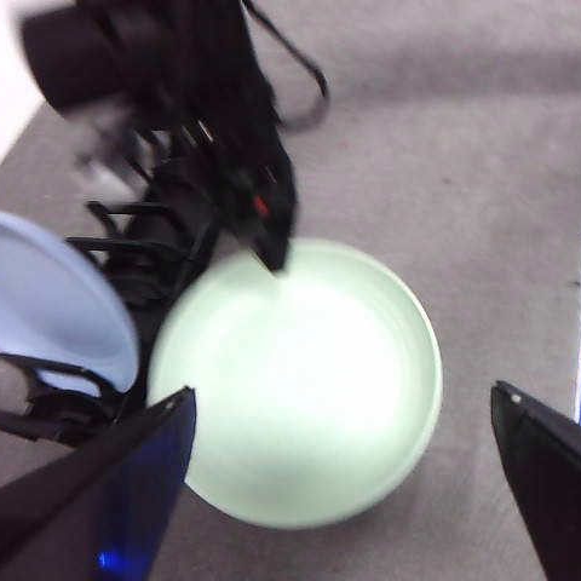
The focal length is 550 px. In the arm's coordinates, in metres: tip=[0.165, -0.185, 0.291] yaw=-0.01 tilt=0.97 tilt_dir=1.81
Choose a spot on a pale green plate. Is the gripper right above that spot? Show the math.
Pale green plate: at (309, 363)
Going straight down, the gripper lands at: (493, 554)
Error right in the image ≈ -0.096 m
Error up in the image ≈ 0.112 m
Image right, in the arm's axes = (cos(yaw), sin(yaw)) = (cos(-0.01), sin(-0.01)) = (1.000, -0.010)
Image up, in the arm's axes = (-sin(yaw), cos(yaw)) = (0.010, 1.000)
Move = error right × image right + error up × image up = -0.096 × (1.000, -0.010) + 0.112 × (0.010, 1.000) = (-0.095, 0.113) m
New position = tip + move = (0.165, -0.185) + (-0.095, 0.113) = (0.070, -0.072) m
Distance to move = √((-0.095)² + 0.113²) = 0.148 m
Lined up (within 0.02 m)? 0.148 ≥ 0.02, so no
